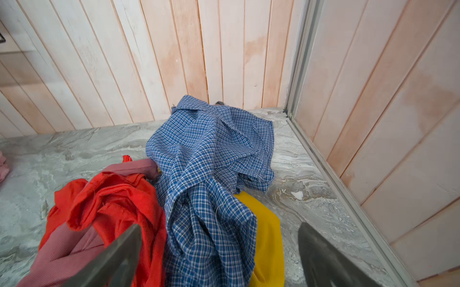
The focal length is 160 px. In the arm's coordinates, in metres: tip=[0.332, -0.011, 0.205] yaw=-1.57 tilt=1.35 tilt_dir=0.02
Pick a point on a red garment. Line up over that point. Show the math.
Red garment: at (111, 202)
Going straight down, the gripper lands at: (227, 279)
Gap right in the image ≈ -0.131 m
Gap up in the image ≈ 0.062 m
Image right, in the arm's axes = (cos(yaw), sin(yaw)) = (cos(-1.57), sin(-1.57)) = (0.001, -1.000)
Image up, in the arm's axes = (-sin(yaw), cos(yaw)) = (1.000, 0.001)
Move = gap right × image right + gap up × image up = -0.131 × (0.001, -1.000) + 0.062 × (1.000, 0.001) = (0.062, 0.131) m
Target = tip + move = (0.332, -0.011) + (0.062, 0.131) = (0.394, 0.120) m
Distance to move = √(0.062² + 0.131²) = 0.145 m
Lined up before the move (within 0.02 m)? 0.145 ≥ 0.02, so no
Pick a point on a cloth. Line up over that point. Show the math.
Cloth: at (209, 148)
Going straight down, the gripper lands at: (227, 279)
Gap right in the image ≈ -0.016 m
Gap up in the image ≈ 0.126 m
Image right, in the arm's axes = (cos(yaw), sin(yaw)) = (cos(-1.57), sin(-1.57)) = (0.001, -1.000)
Image up, in the arm's axes = (-sin(yaw), cos(yaw)) = (1.000, 0.001)
Move = gap right × image right + gap up × image up = -0.016 × (0.001, -1.000) + 0.126 × (1.000, 0.001) = (0.126, 0.016) m
Target = tip + move = (0.332, -0.011) + (0.126, 0.016) = (0.458, 0.005) m
Distance to move = √(0.126² + 0.016²) = 0.127 m
Lined up before the move (within 0.02 m)? 0.127 ≥ 0.02, so no
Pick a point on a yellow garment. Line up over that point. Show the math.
Yellow garment: at (269, 269)
Going straight down, the gripper lands at: (227, 279)
Gap right in the image ≈ 0.051 m
Gap up in the image ≈ 0.018 m
Image right, in the arm's axes = (cos(yaw), sin(yaw)) = (cos(-1.57), sin(-1.57)) = (0.001, -1.000)
Image up, in the arm's axes = (-sin(yaw), cos(yaw)) = (1.000, 0.001)
Move = gap right × image right + gap up × image up = 0.051 × (0.001, -1.000) + 0.018 × (1.000, 0.001) = (0.018, -0.051) m
Target = tip + move = (0.332, -0.011) + (0.018, -0.051) = (0.350, -0.062) m
Distance to move = √(0.018² + (-0.051)²) = 0.054 m
Lined up before the move (within 0.02 m)? 0.054 ≥ 0.02, so no
